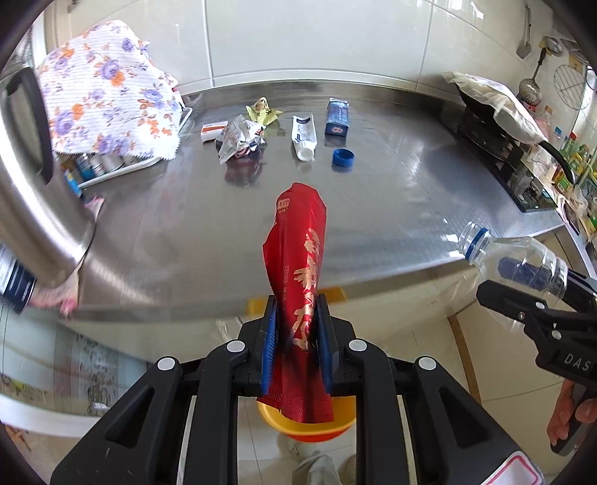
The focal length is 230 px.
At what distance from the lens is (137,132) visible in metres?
0.284

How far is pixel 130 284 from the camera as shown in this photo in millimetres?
201

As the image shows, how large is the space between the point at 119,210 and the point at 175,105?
24.0 centimetres

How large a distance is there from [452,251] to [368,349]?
0.750ft

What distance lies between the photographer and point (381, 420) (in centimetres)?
4.3

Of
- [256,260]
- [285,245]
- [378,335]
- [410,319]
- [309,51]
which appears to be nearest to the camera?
[285,245]

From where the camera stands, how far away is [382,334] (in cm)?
64.1

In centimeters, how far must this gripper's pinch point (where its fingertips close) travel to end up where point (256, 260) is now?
10.3

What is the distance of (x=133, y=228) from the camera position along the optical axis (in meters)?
0.247

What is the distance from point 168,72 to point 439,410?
26.86 inches

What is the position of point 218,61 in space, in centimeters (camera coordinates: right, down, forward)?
(-18.9, -44.4, 39.9)

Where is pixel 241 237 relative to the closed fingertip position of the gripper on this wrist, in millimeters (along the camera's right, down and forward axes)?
(-58, -43, 109)

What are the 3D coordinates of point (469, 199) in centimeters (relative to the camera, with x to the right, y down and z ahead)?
(28.2, -7.4, 29.1)

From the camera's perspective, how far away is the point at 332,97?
1.707 ft

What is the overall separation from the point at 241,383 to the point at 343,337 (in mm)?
43

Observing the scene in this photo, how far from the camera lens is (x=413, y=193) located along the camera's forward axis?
0.289m

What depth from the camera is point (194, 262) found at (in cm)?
22.0

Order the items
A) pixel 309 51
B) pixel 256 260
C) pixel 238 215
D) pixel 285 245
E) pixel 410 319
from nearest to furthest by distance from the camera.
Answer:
1. pixel 285 245
2. pixel 256 260
3. pixel 238 215
4. pixel 309 51
5. pixel 410 319

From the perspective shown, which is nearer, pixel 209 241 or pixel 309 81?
pixel 209 241

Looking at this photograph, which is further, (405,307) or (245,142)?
(405,307)

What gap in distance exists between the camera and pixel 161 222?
0.252 m

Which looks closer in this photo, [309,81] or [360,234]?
[360,234]

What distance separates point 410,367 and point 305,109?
52.5 cm

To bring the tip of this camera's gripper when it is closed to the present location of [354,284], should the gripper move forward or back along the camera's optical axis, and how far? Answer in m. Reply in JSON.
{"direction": "forward", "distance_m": 0.084}

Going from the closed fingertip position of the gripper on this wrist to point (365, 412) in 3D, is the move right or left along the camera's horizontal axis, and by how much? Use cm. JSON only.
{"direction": "right", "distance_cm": 1.9}

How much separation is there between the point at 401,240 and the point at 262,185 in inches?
7.27

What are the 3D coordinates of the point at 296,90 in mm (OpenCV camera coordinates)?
(-2, -400, 498)
